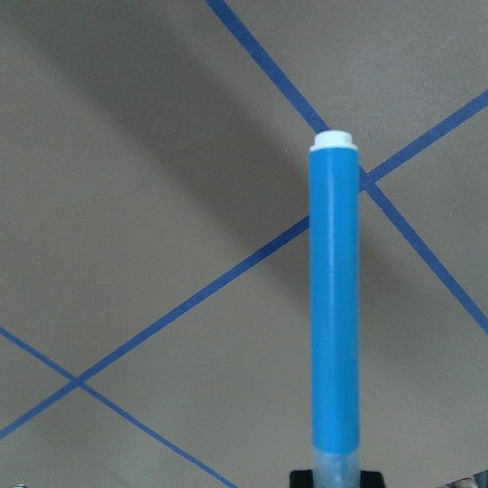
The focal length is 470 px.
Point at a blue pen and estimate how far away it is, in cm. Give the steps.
Position in the image: (333, 153)
Edge pixels: (311, 309), (357, 309)
Apparent size = 357 - 311 = 46 px
Physical size ≈ 1.3 cm
Distance = focal length × physical size / apparent size = 470 × 1.3 / 46 = 13.3 cm
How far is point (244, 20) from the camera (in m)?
0.31
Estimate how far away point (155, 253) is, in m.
0.42
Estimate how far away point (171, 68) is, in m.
0.33
